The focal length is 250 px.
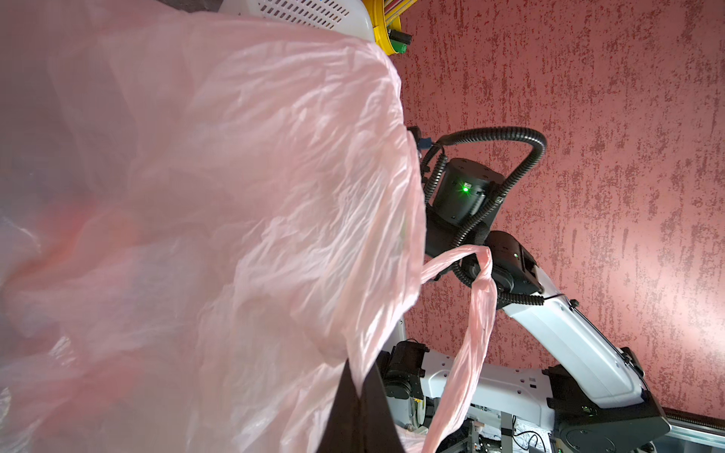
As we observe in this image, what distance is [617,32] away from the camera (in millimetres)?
487

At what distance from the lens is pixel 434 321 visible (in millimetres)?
800

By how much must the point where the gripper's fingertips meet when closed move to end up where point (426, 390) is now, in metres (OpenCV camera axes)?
(0.117, 0.222, 0.352)

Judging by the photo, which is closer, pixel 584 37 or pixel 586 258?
pixel 584 37

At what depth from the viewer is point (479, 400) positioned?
0.389 m

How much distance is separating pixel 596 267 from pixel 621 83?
1.191 feet

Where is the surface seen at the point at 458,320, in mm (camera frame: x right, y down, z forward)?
(296, 269, 766)

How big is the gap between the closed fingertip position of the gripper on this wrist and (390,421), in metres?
0.031

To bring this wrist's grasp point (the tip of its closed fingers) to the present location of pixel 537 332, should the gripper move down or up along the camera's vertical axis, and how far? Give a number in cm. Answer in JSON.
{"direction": "down", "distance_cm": 7.1}

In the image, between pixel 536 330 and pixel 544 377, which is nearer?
pixel 536 330

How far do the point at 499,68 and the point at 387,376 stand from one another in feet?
2.170

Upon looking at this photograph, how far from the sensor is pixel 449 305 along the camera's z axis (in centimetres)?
76.6

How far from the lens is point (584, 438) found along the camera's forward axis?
0.314 m

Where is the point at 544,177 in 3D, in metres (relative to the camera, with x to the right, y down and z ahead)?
(0.429, -0.102, 0.591)

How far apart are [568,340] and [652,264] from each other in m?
0.453

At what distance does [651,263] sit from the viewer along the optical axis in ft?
1.781

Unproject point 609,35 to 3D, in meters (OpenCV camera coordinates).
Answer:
(0.484, -0.344, 0.493)

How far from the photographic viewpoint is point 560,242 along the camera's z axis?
1.990 feet

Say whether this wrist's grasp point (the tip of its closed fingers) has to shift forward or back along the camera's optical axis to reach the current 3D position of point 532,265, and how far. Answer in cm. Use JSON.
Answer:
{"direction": "forward", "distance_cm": 22.6}

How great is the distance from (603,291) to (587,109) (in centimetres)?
38.9

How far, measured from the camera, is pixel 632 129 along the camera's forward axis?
509 millimetres

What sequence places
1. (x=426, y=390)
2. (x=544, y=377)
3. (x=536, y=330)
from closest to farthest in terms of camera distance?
(x=536, y=330) < (x=544, y=377) < (x=426, y=390)

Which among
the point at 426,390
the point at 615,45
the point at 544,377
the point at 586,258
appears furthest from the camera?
the point at 586,258

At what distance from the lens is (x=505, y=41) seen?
1.849 ft

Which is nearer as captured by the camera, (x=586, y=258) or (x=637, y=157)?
(x=637, y=157)

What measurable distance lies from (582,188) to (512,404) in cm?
46.5

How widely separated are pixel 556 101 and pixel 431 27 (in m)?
0.328
